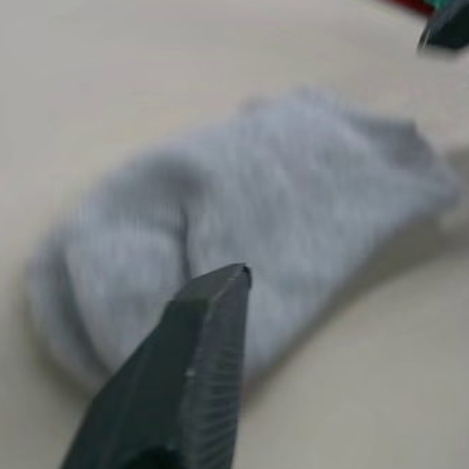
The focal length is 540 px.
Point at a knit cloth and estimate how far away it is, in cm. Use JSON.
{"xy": [293, 188], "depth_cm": 19.3}
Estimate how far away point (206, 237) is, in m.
0.147
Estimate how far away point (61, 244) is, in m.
0.152
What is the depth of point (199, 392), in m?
0.064
